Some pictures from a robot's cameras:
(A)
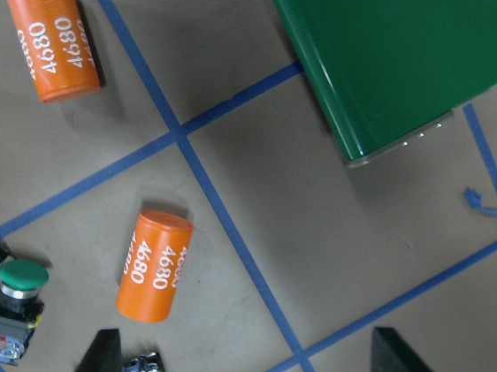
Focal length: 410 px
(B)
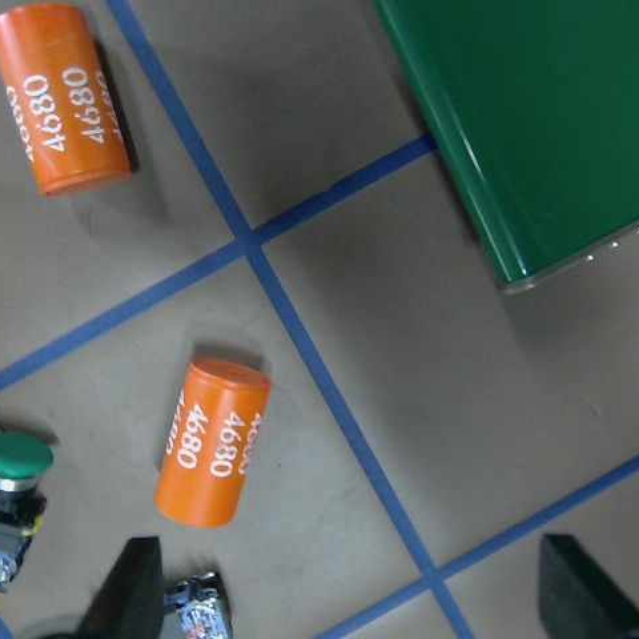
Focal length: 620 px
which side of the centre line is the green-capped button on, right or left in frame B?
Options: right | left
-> left
